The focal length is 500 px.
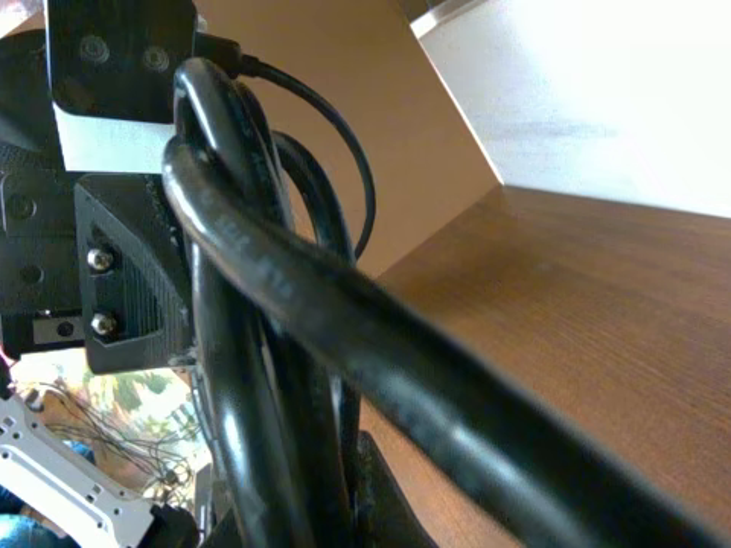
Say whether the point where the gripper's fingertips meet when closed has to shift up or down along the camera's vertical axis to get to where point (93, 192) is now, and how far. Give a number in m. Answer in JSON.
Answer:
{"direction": "up", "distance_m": 0.059}

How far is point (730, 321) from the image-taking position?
0.52 meters

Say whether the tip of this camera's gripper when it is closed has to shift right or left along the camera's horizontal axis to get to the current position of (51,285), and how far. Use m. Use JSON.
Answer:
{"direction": "left", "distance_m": 0.101}

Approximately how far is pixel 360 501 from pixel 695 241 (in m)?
0.71

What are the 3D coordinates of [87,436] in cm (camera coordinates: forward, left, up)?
(234.1, 137.1, -80.1)

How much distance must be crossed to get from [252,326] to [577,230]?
82.9 cm

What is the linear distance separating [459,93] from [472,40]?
0.530 feet

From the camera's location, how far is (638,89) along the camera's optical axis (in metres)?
0.63

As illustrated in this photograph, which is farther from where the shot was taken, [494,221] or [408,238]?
[408,238]

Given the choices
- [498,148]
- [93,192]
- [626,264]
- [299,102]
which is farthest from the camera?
[498,148]

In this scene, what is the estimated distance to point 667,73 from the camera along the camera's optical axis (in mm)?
580

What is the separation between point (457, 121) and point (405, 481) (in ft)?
2.46

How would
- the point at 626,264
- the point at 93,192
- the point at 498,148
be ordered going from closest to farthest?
the point at 93,192, the point at 626,264, the point at 498,148

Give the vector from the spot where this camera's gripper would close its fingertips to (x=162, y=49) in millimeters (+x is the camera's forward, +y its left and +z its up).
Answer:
(62, 60, 108)

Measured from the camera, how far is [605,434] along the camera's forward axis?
1.619 feet

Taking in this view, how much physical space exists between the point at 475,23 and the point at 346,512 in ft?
2.91

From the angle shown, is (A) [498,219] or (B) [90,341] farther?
(A) [498,219]

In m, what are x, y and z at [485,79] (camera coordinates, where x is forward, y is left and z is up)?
(0.899, -0.213, 0.348)

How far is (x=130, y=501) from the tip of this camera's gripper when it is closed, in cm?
50.7

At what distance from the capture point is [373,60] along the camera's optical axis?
968 millimetres

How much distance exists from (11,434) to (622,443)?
57.3 cm

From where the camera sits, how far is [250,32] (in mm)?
888

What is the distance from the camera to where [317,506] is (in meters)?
0.06

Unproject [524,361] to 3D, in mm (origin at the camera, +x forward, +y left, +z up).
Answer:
(636, -199, -111)

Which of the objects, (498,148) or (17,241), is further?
(498,148)

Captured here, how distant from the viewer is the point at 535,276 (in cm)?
77.5

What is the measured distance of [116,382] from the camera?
7.845 ft
